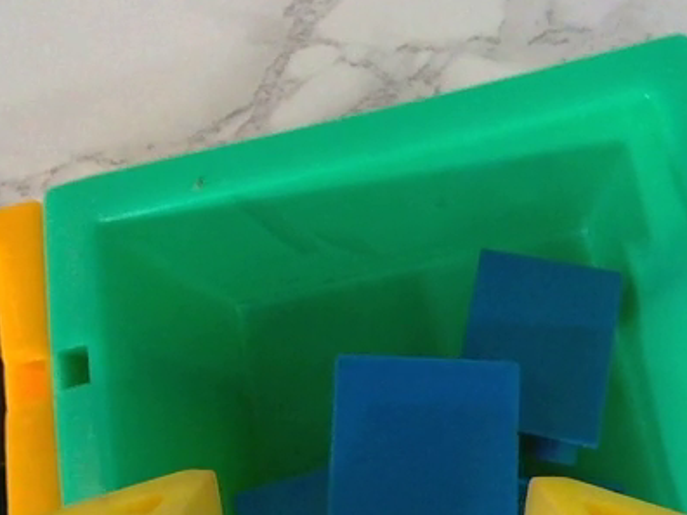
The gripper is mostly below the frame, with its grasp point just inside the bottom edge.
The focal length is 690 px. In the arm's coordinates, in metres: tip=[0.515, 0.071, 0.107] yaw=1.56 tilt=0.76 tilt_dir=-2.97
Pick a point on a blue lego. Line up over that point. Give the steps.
Blue lego: at (425, 444)
Going straight down, the gripper lands at: (396, 503)
Gap right in the picture ≈ 0.005 m
Gap up in the picture ≈ 0.009 m
Picture right, in the arm's axes = (cos(yaw), sin(yaw)) = (cos(1.56), sin(1.56)) = (0.011, 1.000)
Picture up, in the arm's axes = (-sin(yaw), cos(yaw)) = (-1.000, 0.011)
Move = gap right × picture right + gap up × picture up = 0.005 × (0.011, 1.000) + 0.009 × (-1.000, 0.011) = (-0.009, 0.005) m
Target = tip + move = (0.515, 0.071) + (-0.009, 0.005) = (0.506, 0.076) m
Length of the move = √((-0.009)² + 0.005²) = 0.010 m
Lined up to begin with (within 0.02 m)? 0.010 < 0.02, so yes
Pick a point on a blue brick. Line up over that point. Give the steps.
Blue brick: at (540, 314)
Going straight down, the gripper lands at: (396, 503)
Gap right in the picture ≈ 0.028 m
Gap up in the picture ≈ 0.038 m
Picture right, in the arm's axes = (cos(yaw), sin(yaw)) = (cos(1.56), sin(1.56)) = (0.011, 1.000)
Picture up, in the arm's axes = (-sin(yaw), cos(yaw)) = (-1.000, 0.011)
Move = gap right × picture right + gap up × picture up = 0.028 × (0.011, 1.000) + 0.038 × (-1.000, 0.011) = (-0.038, 0.028) m
Target = tip + move = (0.515, 0.071) + (-0.038, 0.028) = (0.477, 0.099) m
Length of the move = √((-0.038)² + 0.028²) = 0.047 m
Lined up to begin with (within 0.02 m)? 0.047 ≥ 0.02, so no
